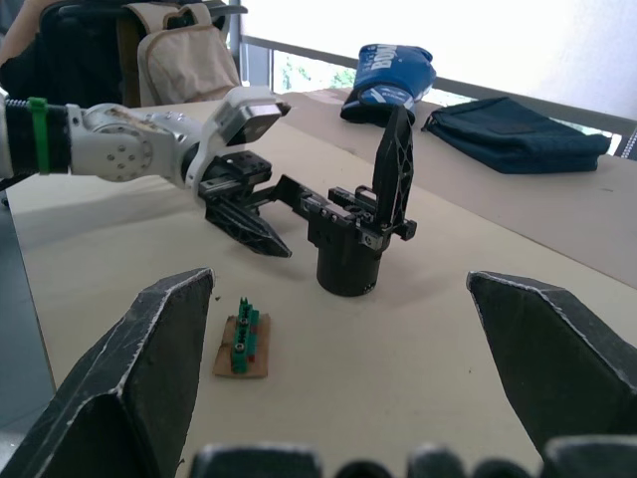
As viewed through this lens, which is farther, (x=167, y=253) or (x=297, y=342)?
(x=167, y=253)

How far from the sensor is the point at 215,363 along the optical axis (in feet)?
0.745

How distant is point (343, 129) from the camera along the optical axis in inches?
26.55

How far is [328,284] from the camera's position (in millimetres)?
292

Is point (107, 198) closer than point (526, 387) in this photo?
No

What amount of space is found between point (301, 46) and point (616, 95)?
3.285ft

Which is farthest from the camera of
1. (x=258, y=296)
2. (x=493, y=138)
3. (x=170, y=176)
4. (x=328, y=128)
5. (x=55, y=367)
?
(x=328, y=128)

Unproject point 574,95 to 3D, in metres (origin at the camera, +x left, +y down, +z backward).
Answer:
(-0.523, -0.291, -0.808)

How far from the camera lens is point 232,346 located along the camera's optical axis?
0.224 m

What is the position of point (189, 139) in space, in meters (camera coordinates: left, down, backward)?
(0.118, -0.086, -0.349)

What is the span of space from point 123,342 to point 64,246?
312 millimetres

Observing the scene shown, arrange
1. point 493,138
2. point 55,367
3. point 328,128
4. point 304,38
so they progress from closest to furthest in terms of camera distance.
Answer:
point 55,367 < point 493,138 < point 328,128 < point 304,38

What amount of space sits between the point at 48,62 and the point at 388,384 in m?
1.100

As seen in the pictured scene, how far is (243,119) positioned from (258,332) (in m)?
0.167

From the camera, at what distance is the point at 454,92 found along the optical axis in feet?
3.228

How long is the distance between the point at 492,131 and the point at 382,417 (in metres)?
0.541

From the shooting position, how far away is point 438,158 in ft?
1.914

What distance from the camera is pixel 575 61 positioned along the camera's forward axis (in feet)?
2.634

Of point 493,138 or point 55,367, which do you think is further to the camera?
point 493,138

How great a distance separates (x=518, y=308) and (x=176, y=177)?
33.3cm

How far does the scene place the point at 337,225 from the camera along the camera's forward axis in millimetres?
264

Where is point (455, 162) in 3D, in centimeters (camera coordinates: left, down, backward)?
(-19.4, -10.6, -57.0)

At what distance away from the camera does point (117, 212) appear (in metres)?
0.373
